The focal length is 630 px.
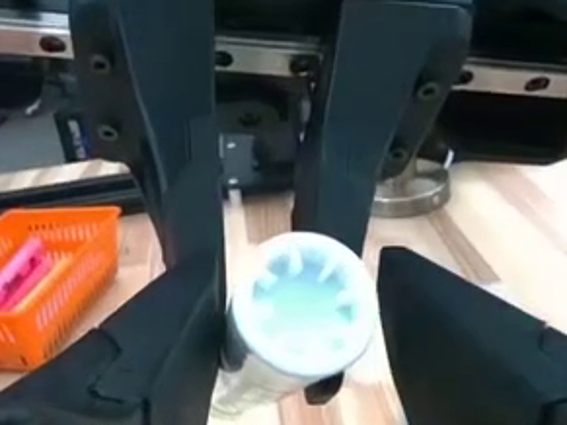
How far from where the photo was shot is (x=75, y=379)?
0.205 ft

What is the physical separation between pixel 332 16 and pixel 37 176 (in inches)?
28.34

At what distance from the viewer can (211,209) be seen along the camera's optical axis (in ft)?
0.390

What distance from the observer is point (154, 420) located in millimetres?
62

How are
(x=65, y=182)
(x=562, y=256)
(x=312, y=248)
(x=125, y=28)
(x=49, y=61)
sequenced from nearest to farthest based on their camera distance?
(x=312, y=248) → (x=125, y=28) → (x=49, y=61) → (x=562, y=256) → (x=65, y=182)

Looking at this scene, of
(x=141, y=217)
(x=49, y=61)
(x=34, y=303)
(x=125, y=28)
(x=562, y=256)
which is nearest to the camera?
(x=125, y=28)

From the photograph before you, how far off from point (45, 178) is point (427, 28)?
0.720 metres

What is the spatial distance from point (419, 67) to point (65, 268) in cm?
37.2

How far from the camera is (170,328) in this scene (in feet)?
0.245

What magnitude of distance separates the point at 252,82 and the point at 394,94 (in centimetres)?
4.7

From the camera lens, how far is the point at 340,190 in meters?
0.125

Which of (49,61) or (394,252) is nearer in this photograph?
(394,252)

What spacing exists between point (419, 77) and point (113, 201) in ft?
1.800

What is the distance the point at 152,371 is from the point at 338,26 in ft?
0.300

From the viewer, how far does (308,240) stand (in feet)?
0.294

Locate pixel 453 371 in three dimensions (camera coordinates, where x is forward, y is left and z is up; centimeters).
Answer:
(8.1, -2.1, -2.0)

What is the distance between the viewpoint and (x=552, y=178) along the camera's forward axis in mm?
593

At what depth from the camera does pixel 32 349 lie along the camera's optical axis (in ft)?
1.359

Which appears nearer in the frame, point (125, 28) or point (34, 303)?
point (125, 28)

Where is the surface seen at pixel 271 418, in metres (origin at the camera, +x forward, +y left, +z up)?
(0.365, 0.007, -0.116)

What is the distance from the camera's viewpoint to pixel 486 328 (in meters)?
0.077

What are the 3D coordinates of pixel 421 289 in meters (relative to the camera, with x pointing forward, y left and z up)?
(0.091, -0.019, -0.011)

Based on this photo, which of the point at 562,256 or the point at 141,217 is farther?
the point at 141,217
